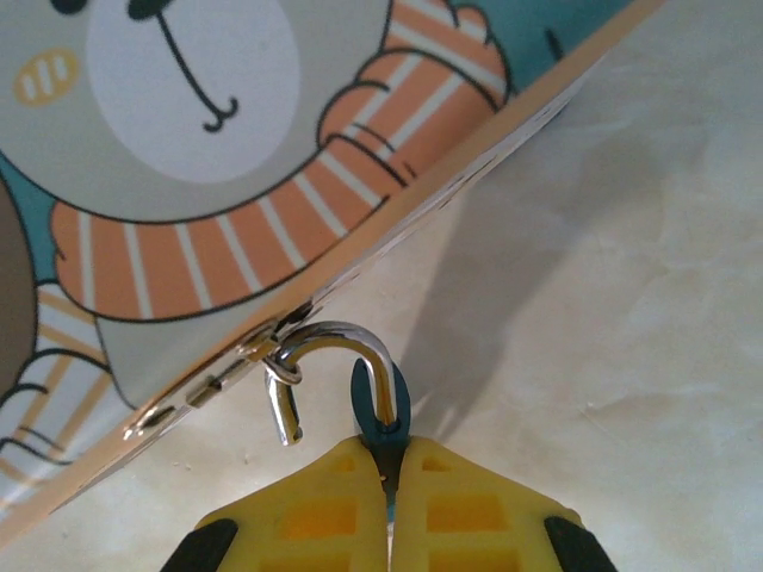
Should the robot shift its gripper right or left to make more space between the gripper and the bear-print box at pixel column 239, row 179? right
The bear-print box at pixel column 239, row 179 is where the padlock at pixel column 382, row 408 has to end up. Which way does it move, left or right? left
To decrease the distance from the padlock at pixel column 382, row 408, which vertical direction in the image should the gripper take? up
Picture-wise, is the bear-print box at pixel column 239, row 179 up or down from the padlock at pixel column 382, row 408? up
